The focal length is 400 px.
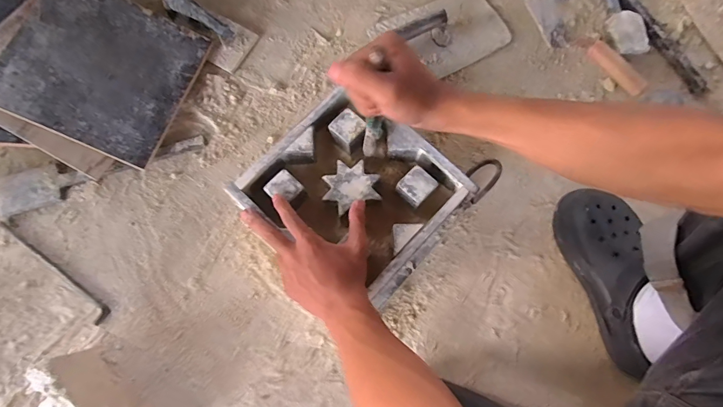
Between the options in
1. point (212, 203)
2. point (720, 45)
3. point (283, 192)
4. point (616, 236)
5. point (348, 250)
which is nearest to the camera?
point (348, 250)

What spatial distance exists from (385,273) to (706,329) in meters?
0.32

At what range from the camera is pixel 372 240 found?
541mm

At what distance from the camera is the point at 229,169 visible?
654 millimetres

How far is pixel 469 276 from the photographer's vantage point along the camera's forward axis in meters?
0.61

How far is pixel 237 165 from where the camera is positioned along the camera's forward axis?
65.6 centimetres

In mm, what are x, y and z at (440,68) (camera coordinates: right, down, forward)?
(137, -234, 686)

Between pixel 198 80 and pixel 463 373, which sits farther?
pixel 198 80

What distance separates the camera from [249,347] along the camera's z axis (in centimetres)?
58.0

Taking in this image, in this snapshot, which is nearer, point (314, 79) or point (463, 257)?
point (463, 257)

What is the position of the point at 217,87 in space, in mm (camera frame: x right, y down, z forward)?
(-248, -200, 681)

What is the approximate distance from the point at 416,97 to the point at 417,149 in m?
0.18

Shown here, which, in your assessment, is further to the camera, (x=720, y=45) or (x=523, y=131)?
(x=720, y=45)

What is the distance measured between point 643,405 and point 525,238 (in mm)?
280

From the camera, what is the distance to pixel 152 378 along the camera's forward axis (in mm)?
572

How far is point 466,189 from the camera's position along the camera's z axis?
50.6 centimetres

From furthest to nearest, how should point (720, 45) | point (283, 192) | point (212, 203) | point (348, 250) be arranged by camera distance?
1. point (720, 45)
2. point (212, 203)
3. point (283, 192)
4. point (348, 250)

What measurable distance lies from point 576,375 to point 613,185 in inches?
13.69

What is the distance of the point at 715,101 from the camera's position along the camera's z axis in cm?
71.7

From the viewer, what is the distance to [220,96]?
0.68 metres

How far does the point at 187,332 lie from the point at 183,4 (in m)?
0.52

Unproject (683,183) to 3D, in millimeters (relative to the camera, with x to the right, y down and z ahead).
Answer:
(258, -16, 316)

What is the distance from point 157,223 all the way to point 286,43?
0.38 m
